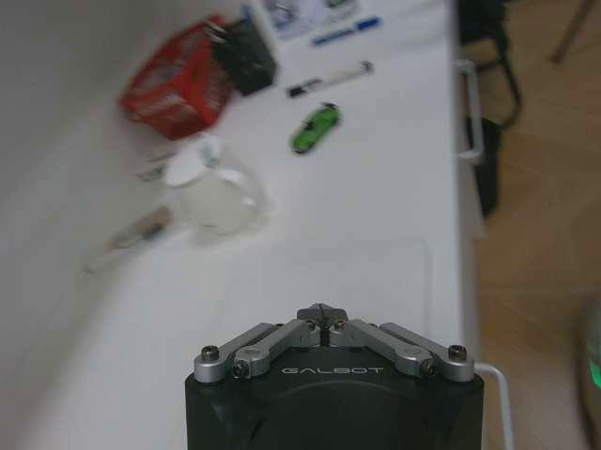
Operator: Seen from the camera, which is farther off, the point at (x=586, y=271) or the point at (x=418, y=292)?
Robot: the point at (x=586, y=271)
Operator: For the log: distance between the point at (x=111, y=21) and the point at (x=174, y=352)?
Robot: about 72.0 centimeters
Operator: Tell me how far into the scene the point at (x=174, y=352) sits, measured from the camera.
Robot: about 44.5 centimeters
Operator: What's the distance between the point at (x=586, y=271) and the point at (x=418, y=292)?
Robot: about 85.6 centimeters
